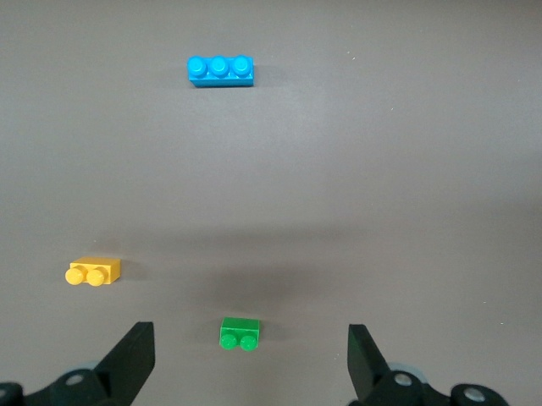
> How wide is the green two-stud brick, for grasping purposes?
2.4 inches
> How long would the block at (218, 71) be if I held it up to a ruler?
3.6 inches
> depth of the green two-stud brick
20.9 inches
